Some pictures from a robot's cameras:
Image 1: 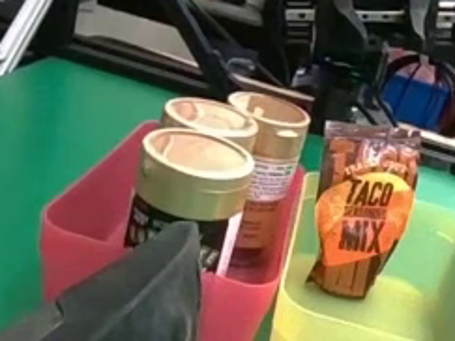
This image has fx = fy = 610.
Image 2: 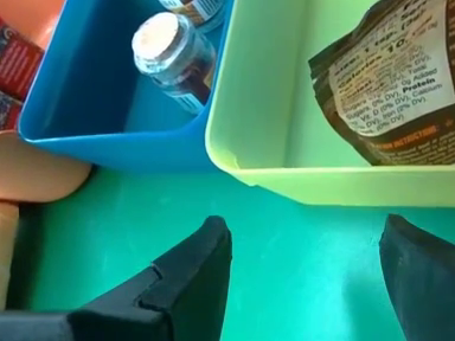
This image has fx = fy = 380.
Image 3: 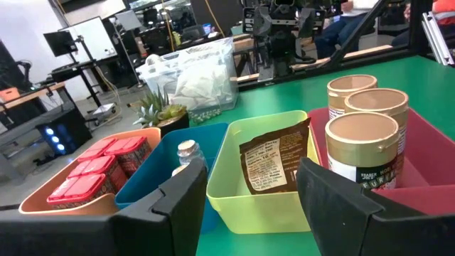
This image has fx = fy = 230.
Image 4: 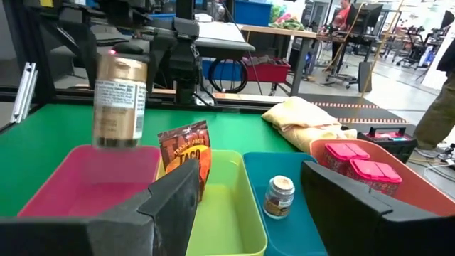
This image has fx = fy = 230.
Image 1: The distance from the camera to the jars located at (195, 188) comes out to 11.4 inches.
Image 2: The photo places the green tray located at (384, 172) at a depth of 5.3 inches.
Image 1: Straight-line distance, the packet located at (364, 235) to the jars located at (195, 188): 5.8 inches.
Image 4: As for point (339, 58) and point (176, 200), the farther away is point (339, 58).
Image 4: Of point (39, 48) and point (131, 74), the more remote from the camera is point (39, 48).
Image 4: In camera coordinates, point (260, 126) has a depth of 24.1 inches.
